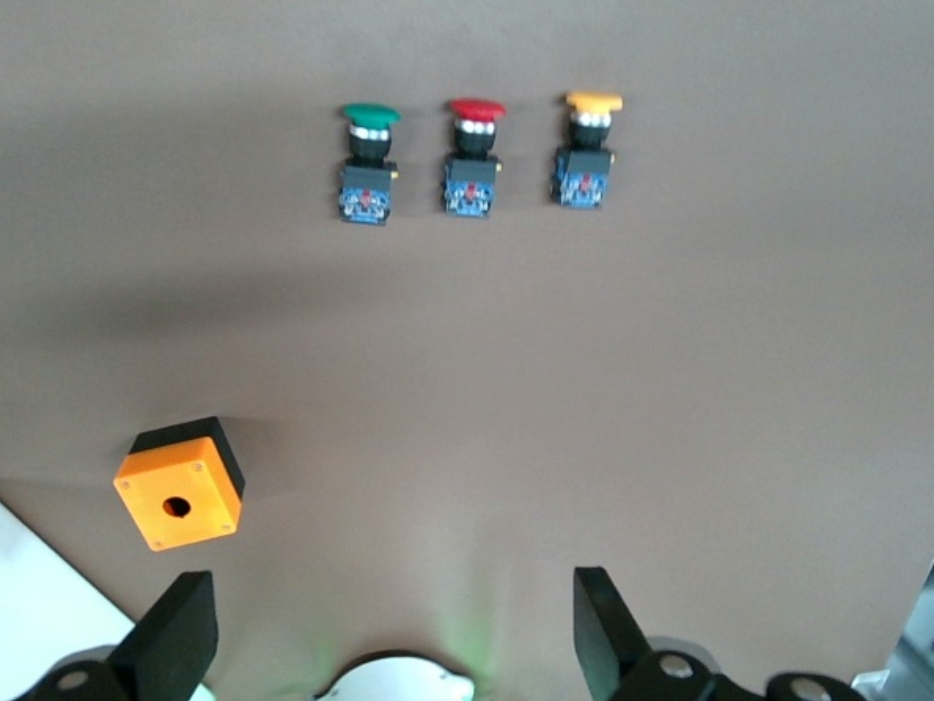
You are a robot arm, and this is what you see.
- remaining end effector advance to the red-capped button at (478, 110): 0.27 m.
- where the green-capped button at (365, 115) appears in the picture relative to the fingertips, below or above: Above.
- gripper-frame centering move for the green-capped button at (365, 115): Left: 0.03 m, then up: 0.19 m.
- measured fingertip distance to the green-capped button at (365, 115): 0.32 m.
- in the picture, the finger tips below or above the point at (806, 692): Above.
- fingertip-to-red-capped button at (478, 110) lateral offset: Right: 0.04 m.
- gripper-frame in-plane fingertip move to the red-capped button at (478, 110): Right: 0.04 m, then up: 0.20 m.
